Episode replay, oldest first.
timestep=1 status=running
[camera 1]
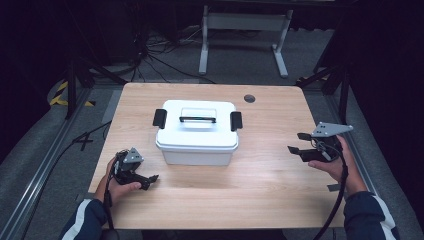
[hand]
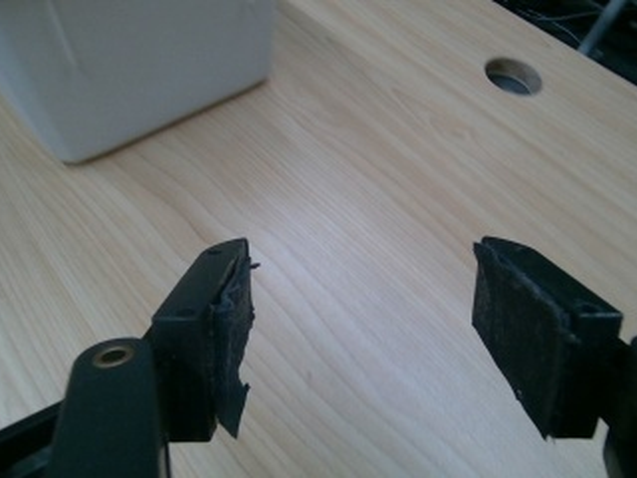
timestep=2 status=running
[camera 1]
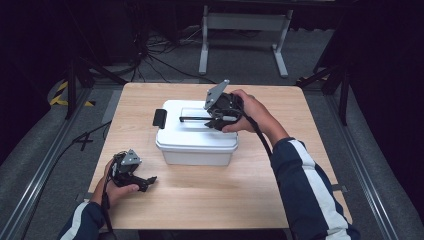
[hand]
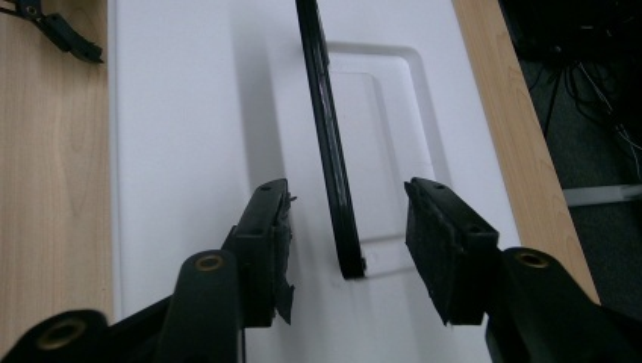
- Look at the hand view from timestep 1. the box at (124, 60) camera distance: 226 mm
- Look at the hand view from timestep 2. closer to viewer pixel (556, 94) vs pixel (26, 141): pixel (26, 141)
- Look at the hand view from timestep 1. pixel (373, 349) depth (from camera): 219 mm
